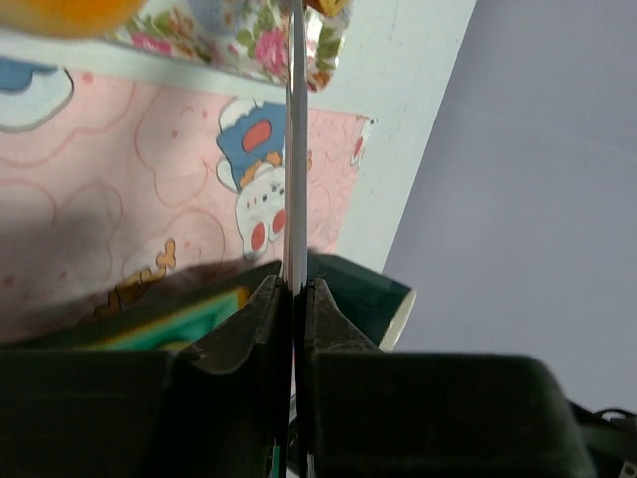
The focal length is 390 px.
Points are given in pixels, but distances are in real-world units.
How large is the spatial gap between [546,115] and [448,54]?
198 mm

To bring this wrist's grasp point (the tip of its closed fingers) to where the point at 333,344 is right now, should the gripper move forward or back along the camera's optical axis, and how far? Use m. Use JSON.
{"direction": "back", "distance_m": 0.067}

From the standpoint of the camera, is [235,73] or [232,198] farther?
[232,198]

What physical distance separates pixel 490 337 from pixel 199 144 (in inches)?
26.76

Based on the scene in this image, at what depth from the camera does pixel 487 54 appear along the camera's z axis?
62.0 cm

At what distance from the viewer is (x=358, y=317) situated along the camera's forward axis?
327mm

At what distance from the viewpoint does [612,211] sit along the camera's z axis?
58.9 centimetres

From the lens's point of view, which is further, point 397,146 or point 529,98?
point 529,98

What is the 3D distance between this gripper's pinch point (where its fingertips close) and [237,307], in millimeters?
148

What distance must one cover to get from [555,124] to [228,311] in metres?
0.588

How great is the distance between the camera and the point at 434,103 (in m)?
0.574

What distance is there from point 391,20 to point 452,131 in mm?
360

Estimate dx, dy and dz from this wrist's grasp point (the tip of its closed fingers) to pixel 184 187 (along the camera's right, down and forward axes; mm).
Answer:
(-64, -47, 66)

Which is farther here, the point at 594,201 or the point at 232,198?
the point at 594,201

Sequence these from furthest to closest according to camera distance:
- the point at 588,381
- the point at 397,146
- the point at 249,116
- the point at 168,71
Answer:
the point at 588,381
the point at 397,146
the point at 249,116
the point at 168,71

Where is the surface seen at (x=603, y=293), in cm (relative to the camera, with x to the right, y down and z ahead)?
(46.8, 8.1, 61.8)

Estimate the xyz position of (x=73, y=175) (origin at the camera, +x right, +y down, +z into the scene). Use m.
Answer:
(-0.098, -0.028, 0.159)

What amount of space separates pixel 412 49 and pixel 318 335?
0.421 meters

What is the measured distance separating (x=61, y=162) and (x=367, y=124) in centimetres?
30.3

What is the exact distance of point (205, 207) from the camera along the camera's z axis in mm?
236

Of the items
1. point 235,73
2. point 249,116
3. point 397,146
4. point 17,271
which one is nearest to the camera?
point 17,271

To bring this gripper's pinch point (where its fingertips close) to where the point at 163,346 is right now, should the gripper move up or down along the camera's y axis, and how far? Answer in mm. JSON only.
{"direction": "down", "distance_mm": 47}

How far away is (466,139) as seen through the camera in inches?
26.06

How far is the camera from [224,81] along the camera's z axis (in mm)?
209

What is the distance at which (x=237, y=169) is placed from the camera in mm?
247

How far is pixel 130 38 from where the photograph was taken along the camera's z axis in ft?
0.472

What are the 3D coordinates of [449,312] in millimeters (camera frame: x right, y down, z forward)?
(264, 132, 744)
